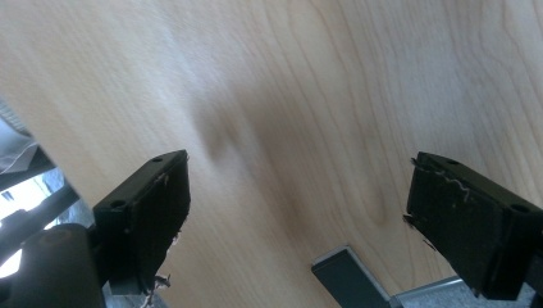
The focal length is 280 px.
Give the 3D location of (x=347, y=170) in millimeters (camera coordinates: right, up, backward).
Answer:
(34, -7, -122)

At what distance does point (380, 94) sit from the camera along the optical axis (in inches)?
4.34

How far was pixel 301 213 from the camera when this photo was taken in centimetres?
13.0

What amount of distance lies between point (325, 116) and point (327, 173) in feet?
0.09

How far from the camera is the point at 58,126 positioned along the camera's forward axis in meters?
0.12

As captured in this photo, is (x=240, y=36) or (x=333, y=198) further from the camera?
(x=333, y=198)

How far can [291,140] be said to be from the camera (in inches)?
4.67

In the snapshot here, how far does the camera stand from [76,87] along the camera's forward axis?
0.379ft

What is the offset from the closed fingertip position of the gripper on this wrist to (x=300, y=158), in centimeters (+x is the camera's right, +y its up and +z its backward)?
(0.4, 0.7, -0.9)

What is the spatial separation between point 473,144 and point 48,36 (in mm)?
178

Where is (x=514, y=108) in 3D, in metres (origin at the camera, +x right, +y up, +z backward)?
(0.097, 0.018, -0.109)

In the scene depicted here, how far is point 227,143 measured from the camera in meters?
0.12

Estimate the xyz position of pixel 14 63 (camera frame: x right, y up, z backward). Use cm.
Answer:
(-10.5, 3.7, -11.3)

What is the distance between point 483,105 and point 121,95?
5.81 inches

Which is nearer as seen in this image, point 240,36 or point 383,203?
point 240,36

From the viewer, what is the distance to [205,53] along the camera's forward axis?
0.356 feet

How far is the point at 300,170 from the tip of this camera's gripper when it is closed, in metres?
0.01

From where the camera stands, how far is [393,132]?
0.378 ft

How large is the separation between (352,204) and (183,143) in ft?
0.27

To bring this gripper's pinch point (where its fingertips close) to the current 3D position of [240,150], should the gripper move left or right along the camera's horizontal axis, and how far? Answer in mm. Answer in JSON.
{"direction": "left", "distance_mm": 22}

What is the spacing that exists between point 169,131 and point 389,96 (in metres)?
0.09

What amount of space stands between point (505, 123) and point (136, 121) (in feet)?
0.50

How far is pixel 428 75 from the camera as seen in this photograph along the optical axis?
0.11 meters

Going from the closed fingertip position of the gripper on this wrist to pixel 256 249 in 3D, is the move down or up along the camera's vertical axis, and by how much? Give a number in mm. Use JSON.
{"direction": "down", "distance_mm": 39}
